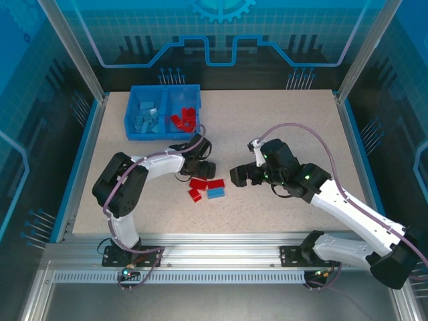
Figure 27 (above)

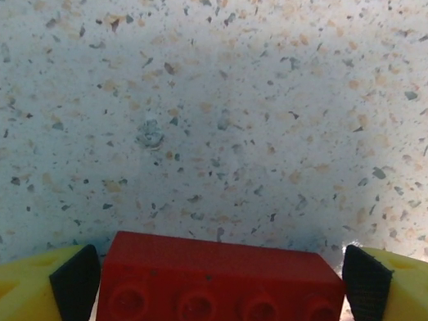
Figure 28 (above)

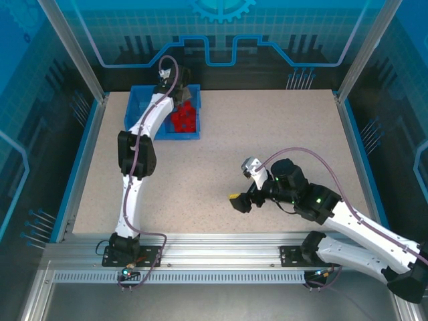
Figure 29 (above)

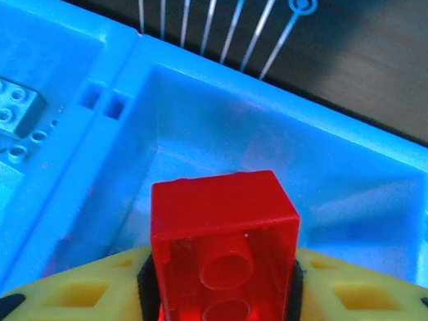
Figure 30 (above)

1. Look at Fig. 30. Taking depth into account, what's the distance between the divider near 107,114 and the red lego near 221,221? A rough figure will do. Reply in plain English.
The divider near 107,114 and the red lego near 221,221 sit about 8 centimeters from each other.
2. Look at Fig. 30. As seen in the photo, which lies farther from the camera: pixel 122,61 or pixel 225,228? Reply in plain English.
As for pixel 122,61 and pixel 225,228, the farther away is pixel 122,61.
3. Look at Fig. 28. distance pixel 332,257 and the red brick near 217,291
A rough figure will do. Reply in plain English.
In the real scene, pixel 332,257 and the red brick near 217,291 are separated by 4 centimeters, point to point.
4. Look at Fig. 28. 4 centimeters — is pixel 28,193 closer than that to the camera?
No.
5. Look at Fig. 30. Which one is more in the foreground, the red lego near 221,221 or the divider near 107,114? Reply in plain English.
Comparing the red lego near 221,221 with the divider near 107,114, the nearer to the camera is the red lego.
